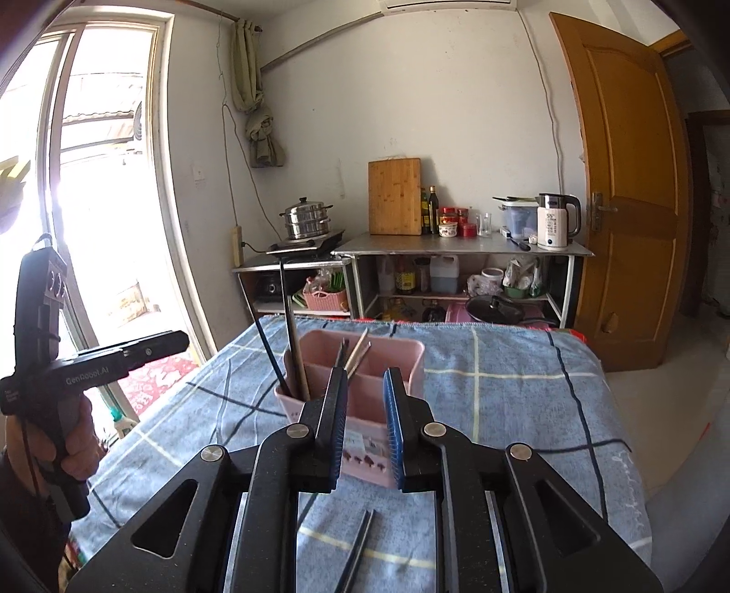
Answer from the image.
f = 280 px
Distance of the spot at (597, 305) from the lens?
roughly 3.4 ft
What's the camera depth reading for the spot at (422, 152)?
roughly 4.5 ft
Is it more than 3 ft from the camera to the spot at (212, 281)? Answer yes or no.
yes
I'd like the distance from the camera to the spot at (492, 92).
roughly 3.5 ft
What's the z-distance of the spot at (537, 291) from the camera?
roughly 4.3 ft
